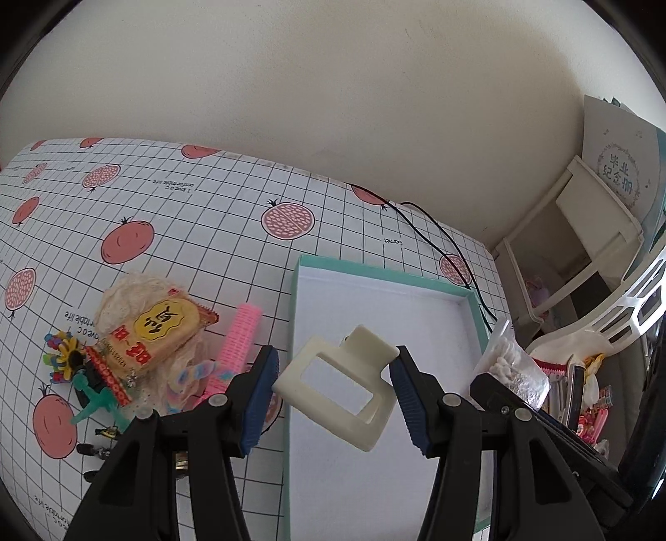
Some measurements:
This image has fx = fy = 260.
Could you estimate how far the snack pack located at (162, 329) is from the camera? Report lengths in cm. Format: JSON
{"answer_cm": 14}
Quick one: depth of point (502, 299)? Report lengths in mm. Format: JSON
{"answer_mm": 370}
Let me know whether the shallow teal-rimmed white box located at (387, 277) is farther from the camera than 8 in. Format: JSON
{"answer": true}
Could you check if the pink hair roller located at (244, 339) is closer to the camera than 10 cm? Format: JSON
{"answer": false}
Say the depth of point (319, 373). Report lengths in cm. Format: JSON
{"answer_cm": 21}
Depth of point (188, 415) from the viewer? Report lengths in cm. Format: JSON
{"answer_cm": 7}
